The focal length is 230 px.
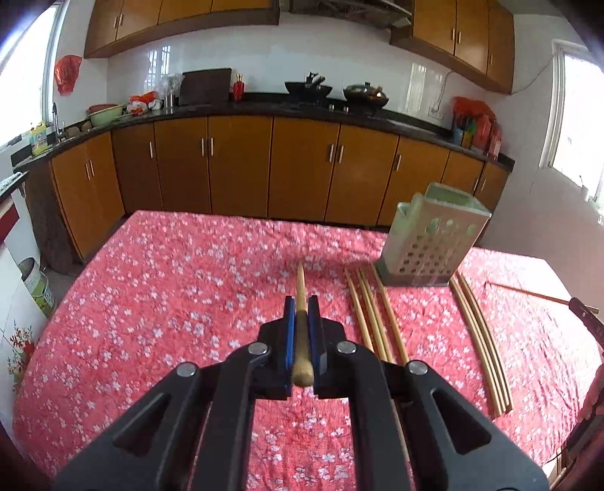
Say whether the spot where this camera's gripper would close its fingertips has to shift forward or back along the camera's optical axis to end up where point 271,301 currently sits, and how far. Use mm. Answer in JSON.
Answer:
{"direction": "forward", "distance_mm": 143}

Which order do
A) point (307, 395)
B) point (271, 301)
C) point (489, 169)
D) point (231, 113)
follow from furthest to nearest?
1. point (489, 169)
2. point (231, 113)
3. point (271, 301)
4. point (307, 395)

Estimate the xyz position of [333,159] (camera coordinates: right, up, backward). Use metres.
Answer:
(0.194, 0.512, -1.300)

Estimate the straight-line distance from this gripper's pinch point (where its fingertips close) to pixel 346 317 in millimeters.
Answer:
156

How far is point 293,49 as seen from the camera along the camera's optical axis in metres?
1.27

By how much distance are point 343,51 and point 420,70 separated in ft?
2.22

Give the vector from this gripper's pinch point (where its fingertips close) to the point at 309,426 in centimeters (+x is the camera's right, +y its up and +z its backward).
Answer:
(0.8, -12.4, -3.0)

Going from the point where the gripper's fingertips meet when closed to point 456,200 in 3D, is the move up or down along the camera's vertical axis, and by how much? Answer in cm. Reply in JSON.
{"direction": "up", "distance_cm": 10.3}

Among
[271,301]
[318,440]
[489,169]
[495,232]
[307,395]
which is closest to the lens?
[318,440]

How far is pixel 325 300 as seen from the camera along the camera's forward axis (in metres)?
0.28

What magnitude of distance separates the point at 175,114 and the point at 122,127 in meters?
0.43

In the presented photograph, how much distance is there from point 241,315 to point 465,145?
215.1 centimetres

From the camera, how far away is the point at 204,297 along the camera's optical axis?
0.26 meters

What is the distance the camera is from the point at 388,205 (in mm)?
1496

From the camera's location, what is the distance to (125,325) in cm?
20.4

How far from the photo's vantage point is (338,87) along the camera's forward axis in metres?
1.47

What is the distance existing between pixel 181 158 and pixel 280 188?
0.66m

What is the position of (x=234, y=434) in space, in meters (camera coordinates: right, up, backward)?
(-0.015, -0.042, -0.037)

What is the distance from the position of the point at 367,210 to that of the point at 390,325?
134.8 centimetres

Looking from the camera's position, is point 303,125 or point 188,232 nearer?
point 188,232

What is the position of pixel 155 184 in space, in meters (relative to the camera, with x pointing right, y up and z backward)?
(-0.984, 0.422, -1.308)

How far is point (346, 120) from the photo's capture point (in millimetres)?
1155

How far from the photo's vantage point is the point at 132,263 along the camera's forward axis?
0.926 ft

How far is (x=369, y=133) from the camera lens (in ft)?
3.93

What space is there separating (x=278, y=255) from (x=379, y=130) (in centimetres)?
119.9

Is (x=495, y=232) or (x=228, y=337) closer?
(x=228, y=337)

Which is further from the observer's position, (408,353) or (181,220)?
(181,220)
